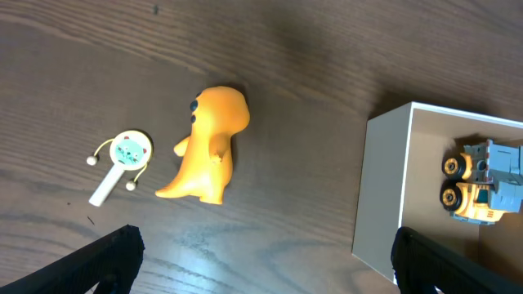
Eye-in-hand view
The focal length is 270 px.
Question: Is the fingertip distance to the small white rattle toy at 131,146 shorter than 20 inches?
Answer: yes

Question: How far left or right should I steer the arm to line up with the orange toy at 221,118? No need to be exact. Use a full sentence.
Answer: Relative to the jaws, the side-to-side position of the orange toy at 221,118 is 2 inches left.

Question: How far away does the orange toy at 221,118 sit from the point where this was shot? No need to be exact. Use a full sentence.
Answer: Seen from the camera, the orange toy at 221,118 lies at a depth of 12 inches.

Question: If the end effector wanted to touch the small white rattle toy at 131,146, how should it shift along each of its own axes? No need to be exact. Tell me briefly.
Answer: You'd move 7 inches left, 3 inches down and 9 inches forward.

